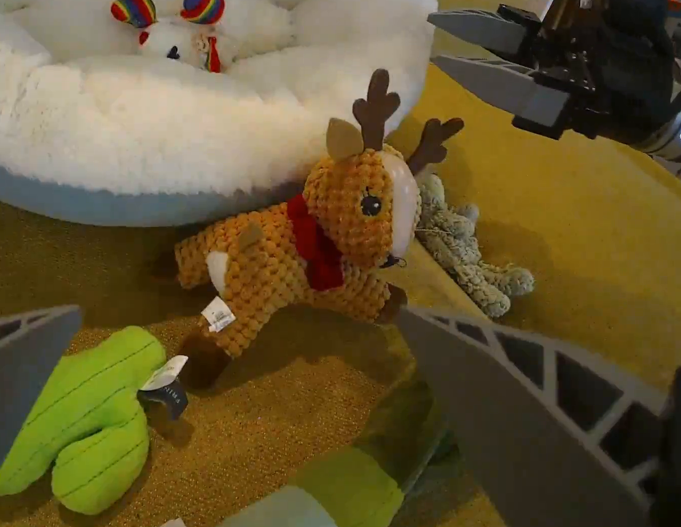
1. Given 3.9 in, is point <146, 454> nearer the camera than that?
no
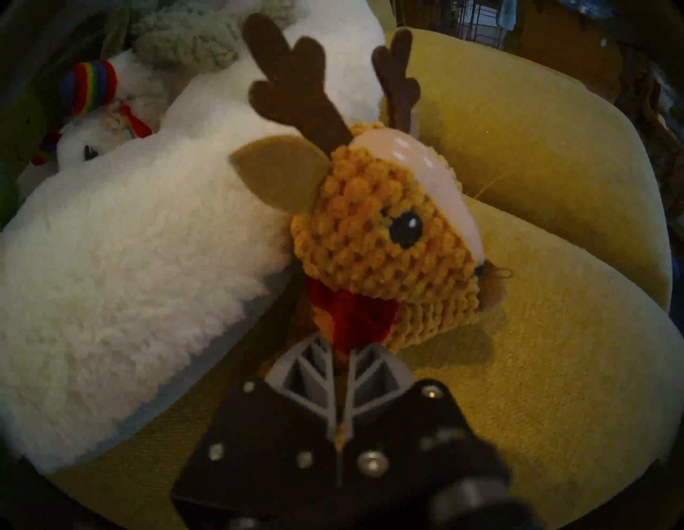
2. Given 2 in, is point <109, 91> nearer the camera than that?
no
